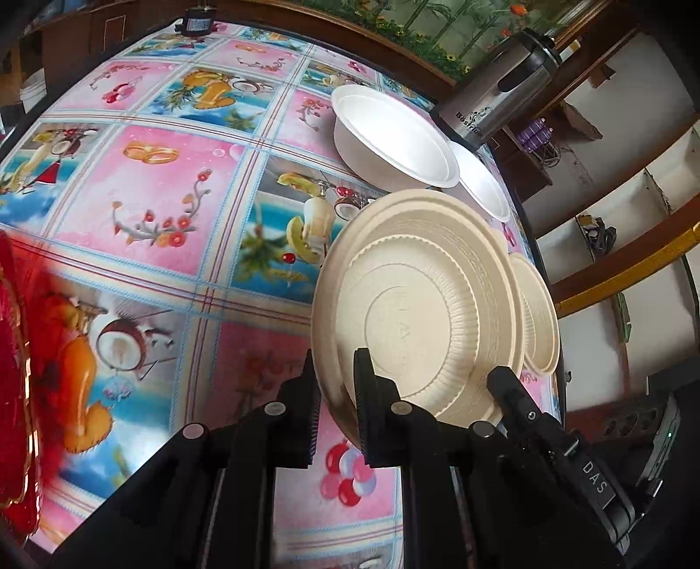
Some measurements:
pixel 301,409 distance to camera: 79mm
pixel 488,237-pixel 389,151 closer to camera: pixel 488,237
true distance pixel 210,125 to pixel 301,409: 246mm
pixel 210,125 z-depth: 197mm
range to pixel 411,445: 61mm
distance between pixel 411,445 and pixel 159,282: 156mm
